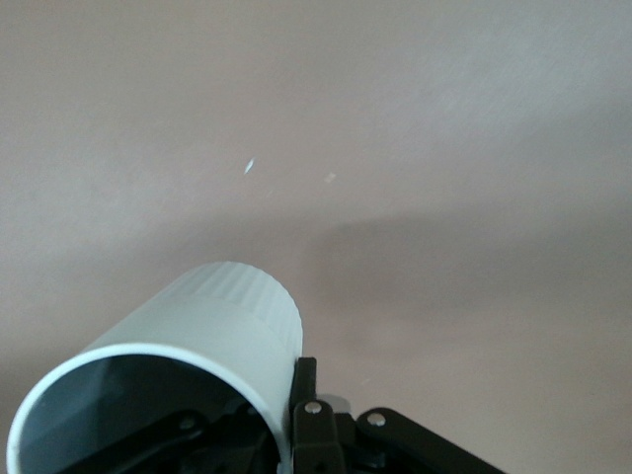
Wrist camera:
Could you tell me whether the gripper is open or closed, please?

The gripper appears to be closed on the wall of the white cylindrical object, with one part inside it and another outside.

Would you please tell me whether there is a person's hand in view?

No, there isn't.

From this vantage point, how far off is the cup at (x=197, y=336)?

~4.7 inches

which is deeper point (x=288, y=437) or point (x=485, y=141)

Point (x=485, y=141)

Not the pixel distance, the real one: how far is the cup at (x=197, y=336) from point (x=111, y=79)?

~9.8 inches

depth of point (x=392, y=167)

~10.9 inches

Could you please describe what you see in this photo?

A white, hollow cylindrical object with a ridged band near its far end lies tilted at the lower left, with its open end facing the camera. Black gripper parts with metal screws are beside it and partly inside it. The background is a plain, beige-grey surface with soft shadows and a couple of small pale marks.

